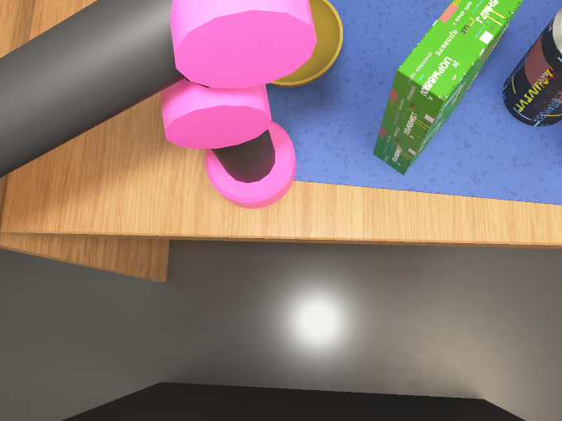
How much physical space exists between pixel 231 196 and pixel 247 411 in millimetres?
459

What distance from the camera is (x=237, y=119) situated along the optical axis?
30.3cm

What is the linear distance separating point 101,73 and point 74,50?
0.015 meters

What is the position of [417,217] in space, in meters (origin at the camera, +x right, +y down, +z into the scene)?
(0.132, 0.007, 0.492)

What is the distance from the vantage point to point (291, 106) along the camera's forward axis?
525mm

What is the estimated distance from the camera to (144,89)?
0.246m

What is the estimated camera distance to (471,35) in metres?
0.334

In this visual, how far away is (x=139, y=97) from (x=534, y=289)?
103.4 centimetres

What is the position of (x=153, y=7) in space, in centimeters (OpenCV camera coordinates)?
(-5.6, -8.9, 22.2)

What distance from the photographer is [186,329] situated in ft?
3.636

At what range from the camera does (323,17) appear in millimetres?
524

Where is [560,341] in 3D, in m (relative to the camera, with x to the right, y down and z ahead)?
(0.570, 0.267, 1.039)

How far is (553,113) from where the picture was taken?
1.513 feet

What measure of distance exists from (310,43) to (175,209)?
31.6 centimetres

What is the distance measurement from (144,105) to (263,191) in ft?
0.573

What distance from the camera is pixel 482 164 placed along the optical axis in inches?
19.50

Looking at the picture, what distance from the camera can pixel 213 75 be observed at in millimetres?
247
